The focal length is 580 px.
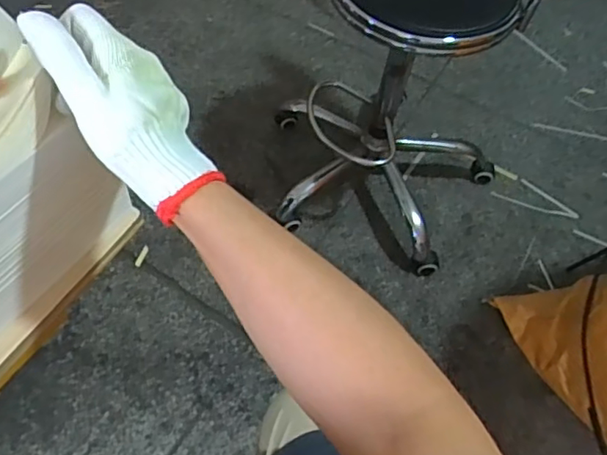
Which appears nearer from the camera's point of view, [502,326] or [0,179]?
[0,179]

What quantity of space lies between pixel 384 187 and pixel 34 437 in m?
0.961

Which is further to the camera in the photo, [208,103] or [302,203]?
[208,103]

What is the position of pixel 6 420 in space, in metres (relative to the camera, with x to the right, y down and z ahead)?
(-0.594, 0.380, 1.176)

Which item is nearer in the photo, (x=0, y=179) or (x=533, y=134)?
(x=0, y=179)

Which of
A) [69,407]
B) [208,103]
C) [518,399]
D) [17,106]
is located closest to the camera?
[17,106]

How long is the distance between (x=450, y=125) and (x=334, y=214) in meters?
0.473

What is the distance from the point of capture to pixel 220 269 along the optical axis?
367 millimetres

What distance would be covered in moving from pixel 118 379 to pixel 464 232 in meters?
0.894

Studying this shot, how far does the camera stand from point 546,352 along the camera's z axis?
4.257 feet

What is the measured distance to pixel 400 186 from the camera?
140.3cm

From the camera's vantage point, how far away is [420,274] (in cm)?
142.1

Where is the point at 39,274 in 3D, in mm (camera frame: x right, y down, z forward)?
(-212, 36, 465)

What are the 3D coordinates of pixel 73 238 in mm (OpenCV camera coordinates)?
(-188, 7, 473)

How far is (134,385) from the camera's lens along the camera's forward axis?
1.233 meters

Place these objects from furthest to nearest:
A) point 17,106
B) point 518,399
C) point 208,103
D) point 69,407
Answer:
point 208,103 → point 518,399 → point 69,407 → point 17,106

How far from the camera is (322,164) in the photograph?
149.0cm

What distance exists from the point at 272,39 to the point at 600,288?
1.160 metres

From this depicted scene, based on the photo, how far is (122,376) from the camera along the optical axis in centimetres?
124.0

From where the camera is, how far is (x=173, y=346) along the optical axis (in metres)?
1.284

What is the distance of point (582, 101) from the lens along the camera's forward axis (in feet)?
5.772

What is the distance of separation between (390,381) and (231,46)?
5.237 ft

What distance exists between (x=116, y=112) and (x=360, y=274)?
1120mm
